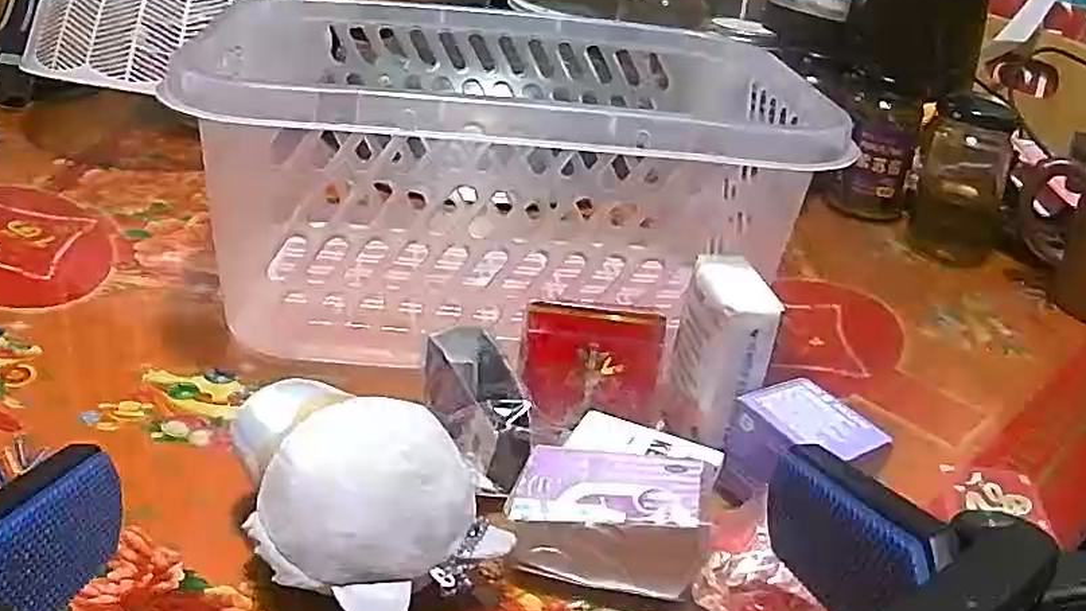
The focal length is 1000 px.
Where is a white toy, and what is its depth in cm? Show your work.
Location: (364, 501)
Edges: (275, 579), (455, 446)
Apparent span = sqrt((455 - 275)**2 + (579 - 446)**2) = 224 px
Real span ~ 6.9 cm
Depth = focal length * real span / apparent span = 1000 * 6.9 / 224 = 30.8 cm
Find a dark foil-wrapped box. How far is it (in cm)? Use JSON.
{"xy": [468, 385], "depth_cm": 37.4}
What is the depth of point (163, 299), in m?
0.48
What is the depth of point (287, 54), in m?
0.54
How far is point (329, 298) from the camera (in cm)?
41.9
